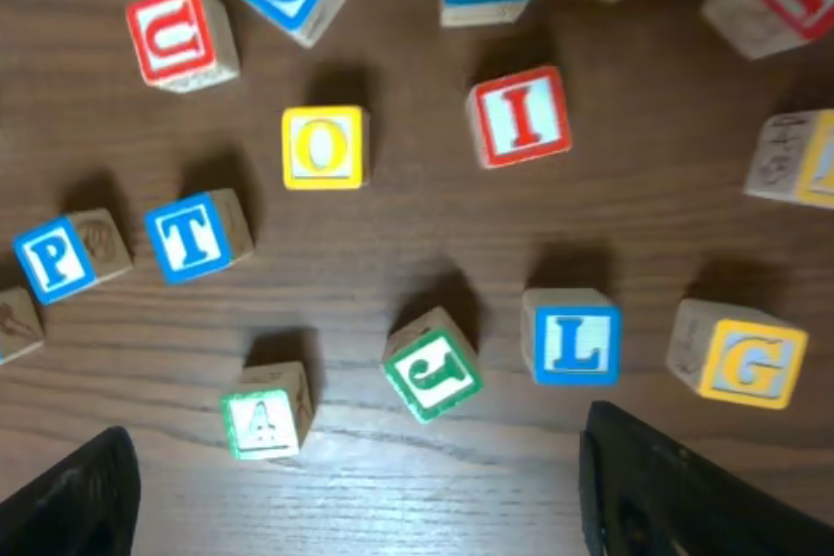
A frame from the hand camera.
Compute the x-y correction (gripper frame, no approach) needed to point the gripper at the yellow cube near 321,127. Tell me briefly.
The gripper should go 9 millimeters left and 31 millimeters up.

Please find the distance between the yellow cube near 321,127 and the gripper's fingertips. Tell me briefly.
Approximately 136 millimeters.

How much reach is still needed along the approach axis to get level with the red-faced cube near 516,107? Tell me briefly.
125 millimeters or so.

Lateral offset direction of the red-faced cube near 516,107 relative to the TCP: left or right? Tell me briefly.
Right.

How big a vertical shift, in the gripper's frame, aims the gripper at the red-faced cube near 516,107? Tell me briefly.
Estimate: 40 millimeters up.

